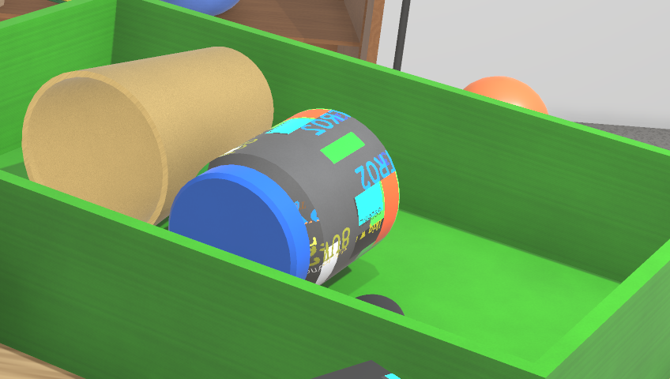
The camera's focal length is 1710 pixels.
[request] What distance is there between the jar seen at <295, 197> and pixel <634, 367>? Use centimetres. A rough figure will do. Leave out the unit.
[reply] 16
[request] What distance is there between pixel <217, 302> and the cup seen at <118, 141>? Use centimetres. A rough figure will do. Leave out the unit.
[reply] 23
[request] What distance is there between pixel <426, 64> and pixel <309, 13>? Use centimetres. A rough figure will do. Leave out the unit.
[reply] 90
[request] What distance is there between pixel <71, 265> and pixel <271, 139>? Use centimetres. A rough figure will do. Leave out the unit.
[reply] 12
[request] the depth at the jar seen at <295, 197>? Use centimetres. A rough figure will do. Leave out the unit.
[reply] 75
